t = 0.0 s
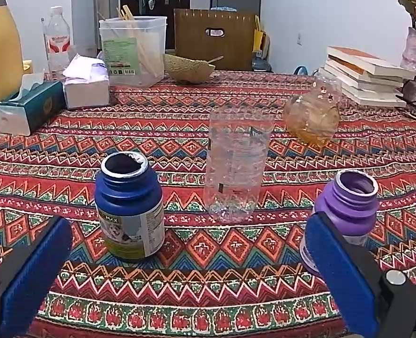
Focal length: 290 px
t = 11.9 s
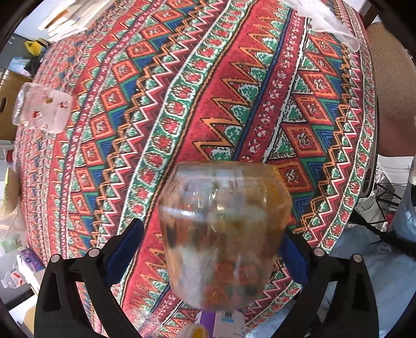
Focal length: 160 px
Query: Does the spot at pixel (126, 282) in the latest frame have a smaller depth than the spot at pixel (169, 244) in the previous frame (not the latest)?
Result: yes
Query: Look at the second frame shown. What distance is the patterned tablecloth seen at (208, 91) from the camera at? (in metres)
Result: 0.133
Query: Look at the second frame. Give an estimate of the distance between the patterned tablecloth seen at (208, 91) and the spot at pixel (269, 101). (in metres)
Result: 0.057
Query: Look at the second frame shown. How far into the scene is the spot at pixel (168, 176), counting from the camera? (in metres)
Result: 0.144
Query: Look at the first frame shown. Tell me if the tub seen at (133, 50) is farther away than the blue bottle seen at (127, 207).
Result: yes
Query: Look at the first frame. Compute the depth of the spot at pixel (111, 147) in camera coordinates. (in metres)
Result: 0.459
